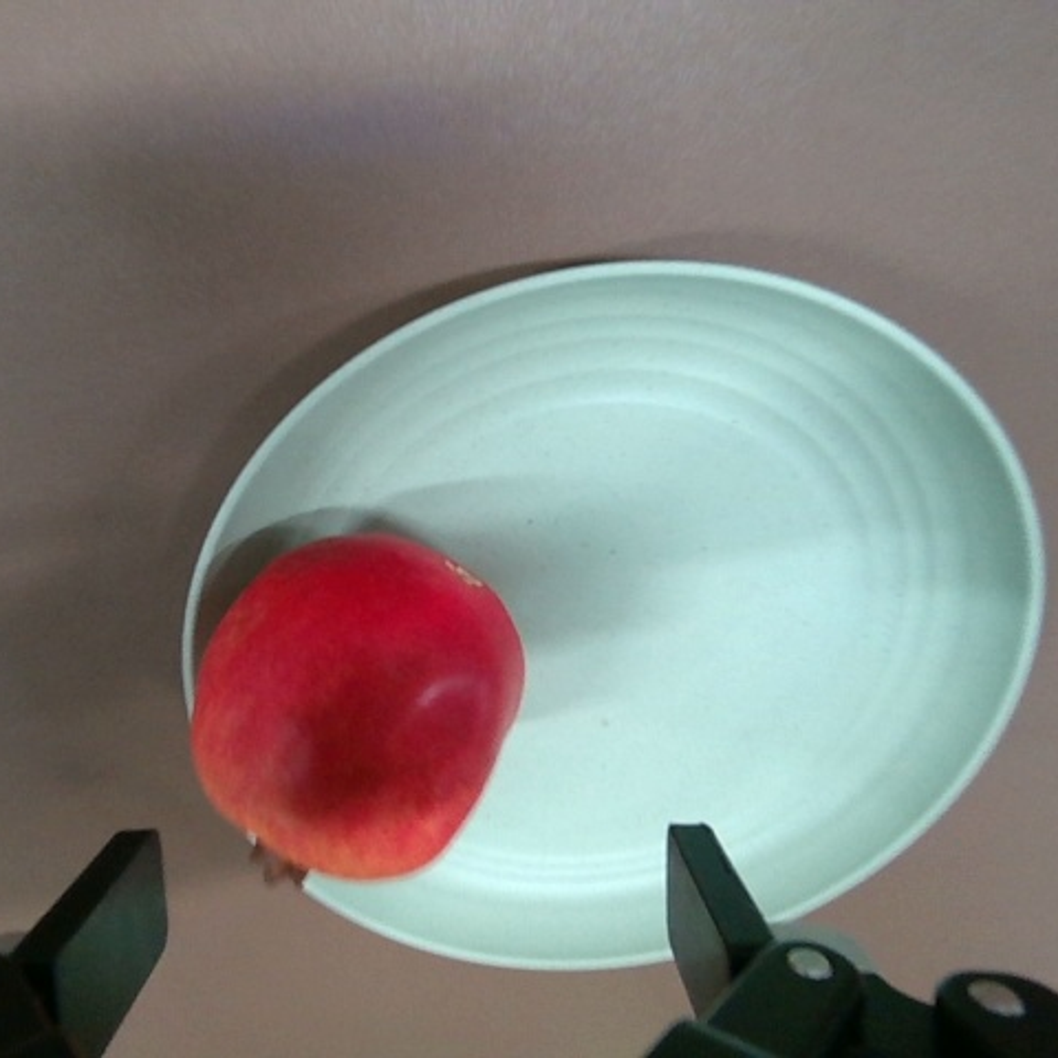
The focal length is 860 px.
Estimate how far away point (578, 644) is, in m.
0.243
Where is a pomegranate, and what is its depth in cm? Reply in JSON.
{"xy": [358, 695], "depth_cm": 17.3}
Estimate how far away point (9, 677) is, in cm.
24.6
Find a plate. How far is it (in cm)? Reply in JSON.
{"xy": [748, 519], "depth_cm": 22.8}
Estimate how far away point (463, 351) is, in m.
0.197
